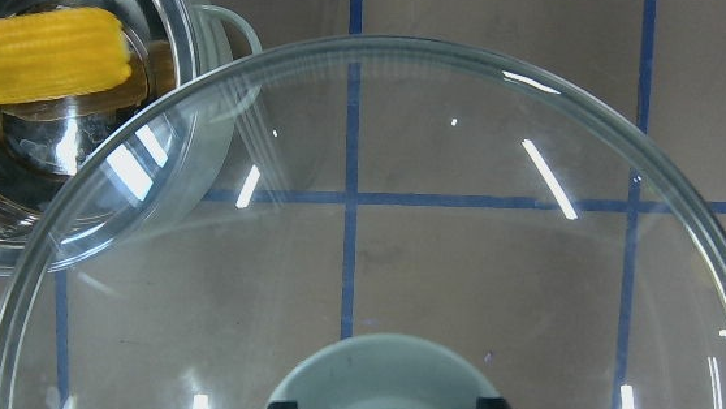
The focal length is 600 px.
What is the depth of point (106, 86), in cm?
37.7
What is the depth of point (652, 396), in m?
0.46
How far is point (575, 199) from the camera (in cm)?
48.1
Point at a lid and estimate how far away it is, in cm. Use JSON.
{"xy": [433, 190], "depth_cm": 48.5}
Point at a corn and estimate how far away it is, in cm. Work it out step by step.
Position in the image: (55, 54)
Opposite edges: (15, 17), (27, 101)
Size in the image = sqrt((27 - 15)^2 + (101 - 17)^2) = 85 px
Actual size: about 4.8 cm
Distance = focal length * actual size / size in the image = 600 * 4.8 / 85 = 33.9 cm
